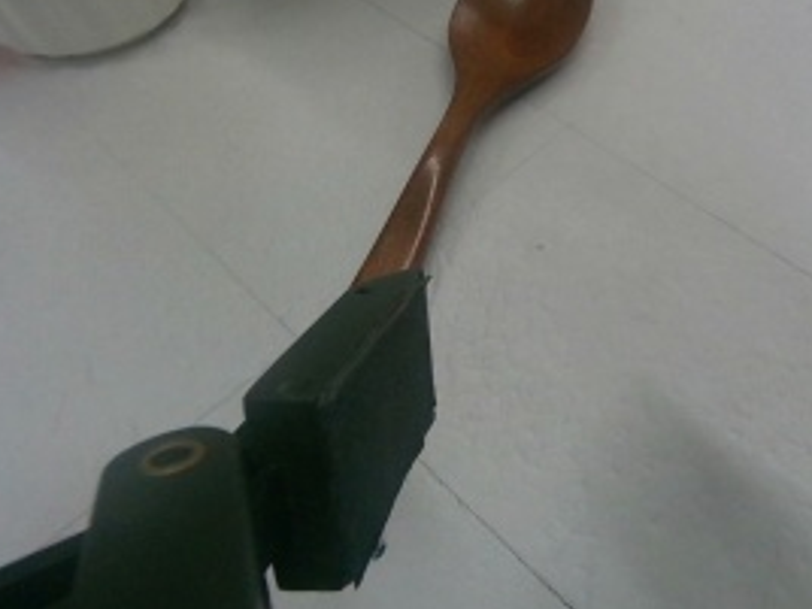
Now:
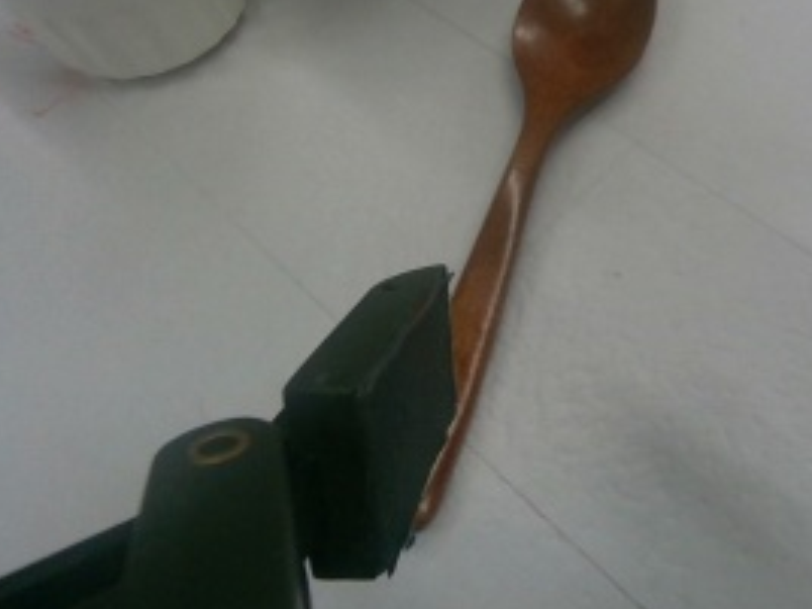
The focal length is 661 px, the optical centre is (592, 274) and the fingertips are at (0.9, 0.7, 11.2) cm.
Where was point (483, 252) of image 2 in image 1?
[398, 219]
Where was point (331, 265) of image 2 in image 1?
[248, 236]
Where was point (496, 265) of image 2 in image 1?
[412, 231]
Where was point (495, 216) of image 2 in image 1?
[414, 185]
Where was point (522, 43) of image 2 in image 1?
[458, 30]
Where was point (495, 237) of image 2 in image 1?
[412, 205]
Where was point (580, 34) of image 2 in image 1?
[516, 25]
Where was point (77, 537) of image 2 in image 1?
out of view
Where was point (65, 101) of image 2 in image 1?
out of view
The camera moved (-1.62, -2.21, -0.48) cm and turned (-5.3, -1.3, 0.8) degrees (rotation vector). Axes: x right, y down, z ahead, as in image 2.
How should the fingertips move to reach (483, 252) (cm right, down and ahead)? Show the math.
Match in image 1: (398, 219)
Lens distortion: small
Without the rotation = (398, 219) rotated by (5.3, 1.3, -0.8) degrees = (411, 160)
Shift in y = 160 - 252 = -92 px
Pixels from centre = 160 - 274 = -114 px
Depth = (focal length · move down - pixels from centre · move ahead) / shift = (661 · (-2.21) - (-114) · (-0.48)) / (-92) = (-1460.81 - 54.72) / (-92) = -1515.53 / (-92) = 16.5 cm
Right of the camera = (x - centre x) · depth / focal length = (483 - 592) · 16.5 / 661 = -2.7 cm
Down from the camera = (y - centre y) · depth / focal length = (252 - 274) · 16.5 / 661 = -0.5 cm
Offset = (right, down, depth) - fingertips = (-2.7, -0.5, 16.5) - (0.9, 0.7, 11.2) = (-3.6, -1.2, 5.3) cm
Would the fingertips close on that exact spot? no
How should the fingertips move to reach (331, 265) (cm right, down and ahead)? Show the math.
Match in image 1: (248, 236)
Lens distortion: small
Without the rotation = (248, 236) rotated by (5.3, 1.3, -0.8) degrees = (263, 180)
Shift in y = 180 - 265 = -85 px
Pixels from centre = 180 - 274 = -94 px
Depth = (focal length · move down - pixels from centre · move ahead) / shift = (661 · (-2.21) - (-94) · (-0.48)) / (-85) = (-1460.81 - 45.12) / (-85) = -1505.93 / (-85) = 17.7 cm
Right of the camera = (x - centre x) · depth / focal length = (331 - 592) · 17.7 / 661 = -7.0 cm
Down from the camera = (y - centre y) · depth / focal length = (265 - 274) · 17.7 / 661 = -0.2 cm
Offset = (right, down, depth) - fingertips = (-7.0, -0.2, 17.7) - (0.9, 0.7, 11.2) = (-7.9, -0.9, 6.5) cm
Would the fingertips close on that exact spot? no
